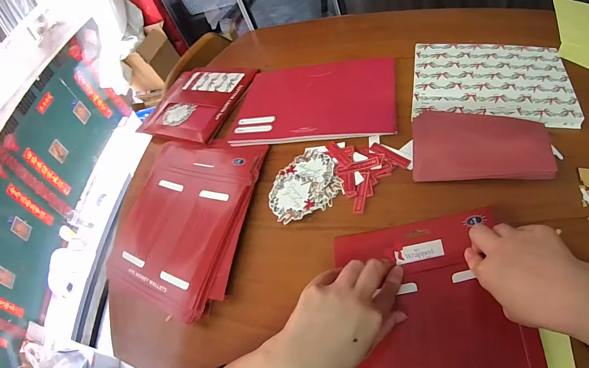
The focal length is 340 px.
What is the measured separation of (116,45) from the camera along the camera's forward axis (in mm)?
1341

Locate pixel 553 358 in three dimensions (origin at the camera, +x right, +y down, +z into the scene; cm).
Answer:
(24.4, 18.5, 22.8)

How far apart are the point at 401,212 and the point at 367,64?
10.99 inches

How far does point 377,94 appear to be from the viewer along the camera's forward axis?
0.496 metres

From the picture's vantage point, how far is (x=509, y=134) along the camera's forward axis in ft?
1.212

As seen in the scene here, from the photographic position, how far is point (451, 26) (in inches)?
21.21

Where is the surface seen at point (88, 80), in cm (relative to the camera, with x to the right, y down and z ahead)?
(-514.5, -231.5, 685.2)

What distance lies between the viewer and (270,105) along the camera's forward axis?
1.790ft

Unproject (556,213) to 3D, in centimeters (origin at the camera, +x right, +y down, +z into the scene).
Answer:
(30.5, 4.2, 30.9)

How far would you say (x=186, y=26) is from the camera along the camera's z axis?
1767mm

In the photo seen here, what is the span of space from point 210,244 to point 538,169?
16.89 inches

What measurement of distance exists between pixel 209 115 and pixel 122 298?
34.3 centimetres

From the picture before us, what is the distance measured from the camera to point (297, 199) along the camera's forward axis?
1.448 ft

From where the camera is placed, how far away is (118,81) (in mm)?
1461

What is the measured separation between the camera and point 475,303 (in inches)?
11.83
